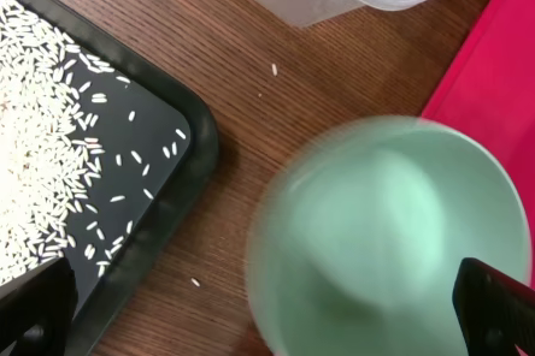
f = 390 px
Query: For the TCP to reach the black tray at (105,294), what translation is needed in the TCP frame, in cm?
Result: 8.1 cm to the left, then 8.2 cm down, then 7.0 cm forward
